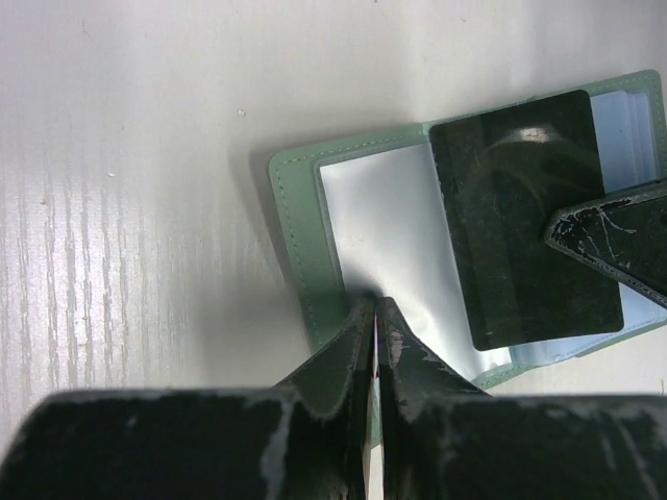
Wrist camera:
<question>Tell me the distance between the camera and point (222, 340).
Options: 65.8 cm | 14.3 cm | 30.7 cm | 141.2 cm</question>
<answer>14.3 cm</answer>
<question>Please tell me the depth of point (146, 45) as seen from the camera.
Options: 7.5 cm | 13.2 cm | 23.3 cm</question>
<answer>13.2 cm</answer>
<question>How far away does point (214, 58) sit from the point where this was shot?
Options: 8.0 cm | 13.7 cm | 40.3 cm | 23.5 cm</question>
<answer>13.7 cm</answer>
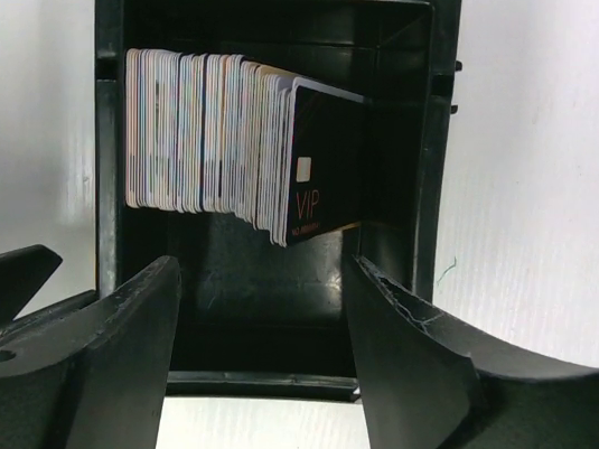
<question>Tell me the distance between the camera and point (216, 217).
Options: 23.9 cm | 15.0 cm</question>
<answer>23.9 cm</answer>
<question>Please tell me the depth of point (136, 385) as seen from the camera.
Options: 9.8 cm | 6.4 cm</question>
<answer>9.8 cm</answer>
<question>How far away does point (297, 440) sit from the point where this was shot?
Options: 12.7 cm | 57.2 cm | 121.2 cm | 27.0 cm</question>
<answer>27.0 cm</answer>
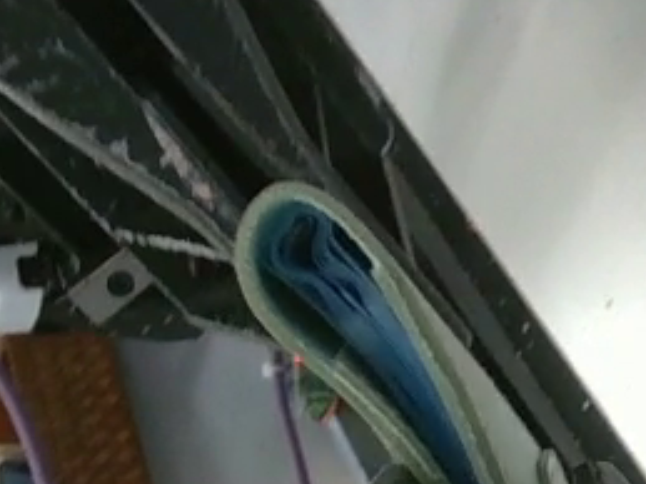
<question>Tell me the distance between the camera and point (205, 13).
Options: 10.6 cm | 3.3 cm | 5.9 cm | 19.1 cm</question>
<answer>19.1 cm</answer>
<question>Please tell me the depth of point (617, 238) as seen from the camera.
Options: 35.7 cm | 22.6 cm</question>
<answer>35.7 cm</answer>
<question>How far away does point (155, 447) sit from the point where this was shot?
Options: 161.5 cm | 82.0 cm</question>
<answer>82.0 cm</answer>
